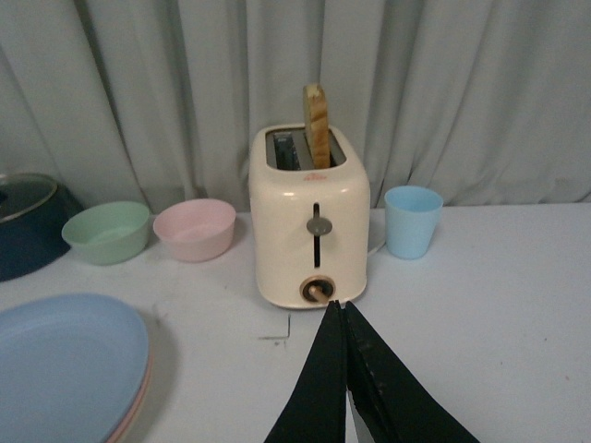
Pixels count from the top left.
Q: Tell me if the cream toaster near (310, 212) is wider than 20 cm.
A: no
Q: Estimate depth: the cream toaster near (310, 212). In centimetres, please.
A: 35.6 cm
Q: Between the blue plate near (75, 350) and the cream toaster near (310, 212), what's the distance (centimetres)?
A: 29.2 cm
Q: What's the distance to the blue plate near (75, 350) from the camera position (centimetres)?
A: 39.1 cm
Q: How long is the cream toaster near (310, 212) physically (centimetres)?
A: 18.6 cm
